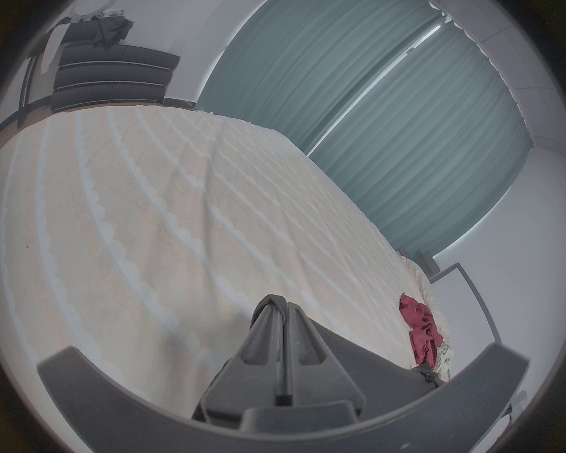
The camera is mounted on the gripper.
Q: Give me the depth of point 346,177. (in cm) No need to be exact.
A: Around 134 cm.
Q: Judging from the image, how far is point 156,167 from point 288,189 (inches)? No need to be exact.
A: Just about 14 in.
